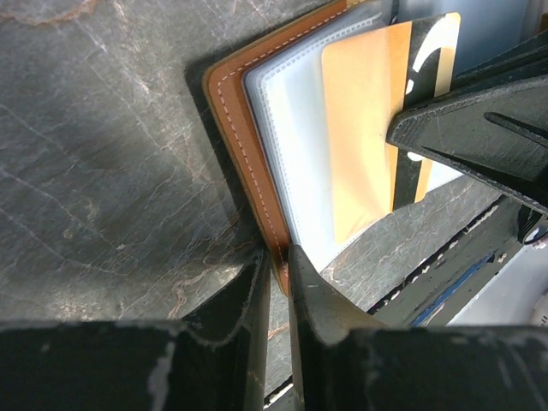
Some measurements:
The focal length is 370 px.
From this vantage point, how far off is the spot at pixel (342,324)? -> 7.2 cm from the camera.
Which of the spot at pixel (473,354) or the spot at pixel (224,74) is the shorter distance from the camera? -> The spot at pixel (473,354) sits closer.
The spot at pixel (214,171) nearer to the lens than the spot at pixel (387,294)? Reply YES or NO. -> YES
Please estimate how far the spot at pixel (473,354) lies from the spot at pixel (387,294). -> About 22.9 cm apart.
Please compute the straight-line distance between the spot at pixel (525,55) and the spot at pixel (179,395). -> Straight line: 15.9 cm.
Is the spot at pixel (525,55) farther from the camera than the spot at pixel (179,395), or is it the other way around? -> The more distant is the spot at pixel (525,55).
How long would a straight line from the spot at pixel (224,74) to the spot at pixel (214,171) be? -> It's about 3.2 cm.
